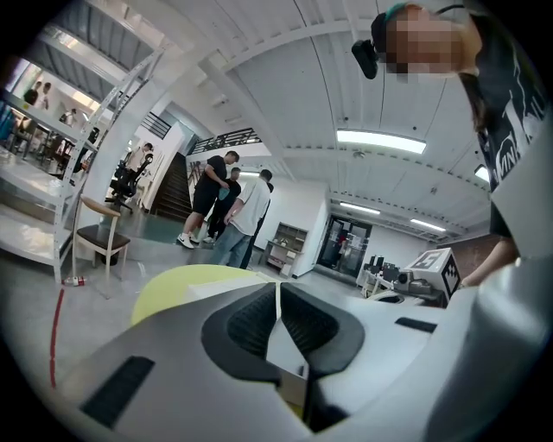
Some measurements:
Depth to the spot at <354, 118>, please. 1.48 meters
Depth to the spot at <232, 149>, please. 3.72 meters
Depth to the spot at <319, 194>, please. 3.59 meters
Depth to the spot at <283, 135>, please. 2.44 meters
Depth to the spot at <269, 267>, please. 3.41 meters
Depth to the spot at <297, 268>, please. 3.35 meters
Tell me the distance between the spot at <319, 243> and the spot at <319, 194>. 2.13 meters
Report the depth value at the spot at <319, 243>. 4.90 meters
